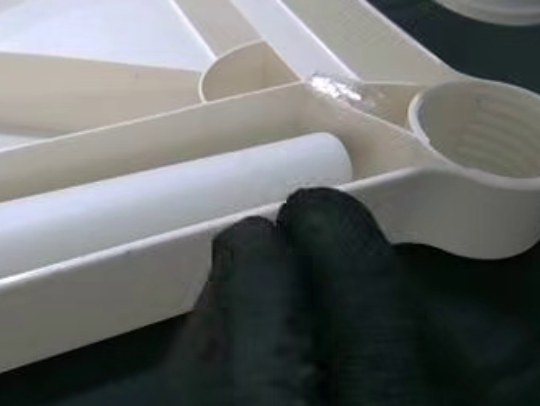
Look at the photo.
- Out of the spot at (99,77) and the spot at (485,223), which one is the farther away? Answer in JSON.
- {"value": "spot at (99,77)"}
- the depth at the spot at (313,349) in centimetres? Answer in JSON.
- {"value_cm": 6.6}
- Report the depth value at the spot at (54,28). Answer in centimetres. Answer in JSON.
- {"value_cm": 29.4}
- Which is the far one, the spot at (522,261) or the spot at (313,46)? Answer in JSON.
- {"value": "spot at (313,46)"}
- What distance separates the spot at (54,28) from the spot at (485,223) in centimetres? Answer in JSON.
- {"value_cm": 20.6}
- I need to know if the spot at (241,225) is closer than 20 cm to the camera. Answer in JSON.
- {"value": true}
